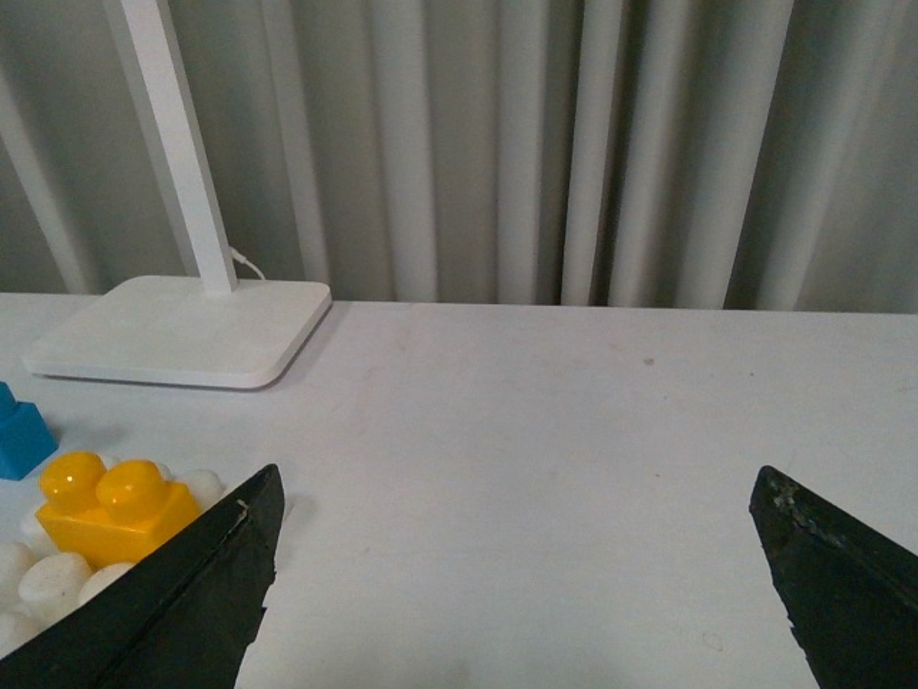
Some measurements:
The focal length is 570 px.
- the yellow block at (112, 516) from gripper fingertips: 230 mm
